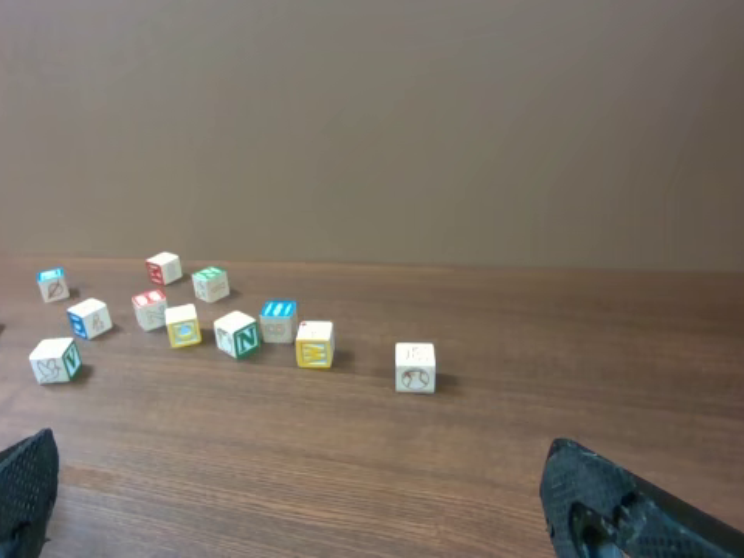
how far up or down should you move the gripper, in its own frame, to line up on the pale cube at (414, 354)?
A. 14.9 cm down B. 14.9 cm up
A
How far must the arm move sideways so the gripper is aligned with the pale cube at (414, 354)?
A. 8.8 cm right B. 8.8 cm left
A
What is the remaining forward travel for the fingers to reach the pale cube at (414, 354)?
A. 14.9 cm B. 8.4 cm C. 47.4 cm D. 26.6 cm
D
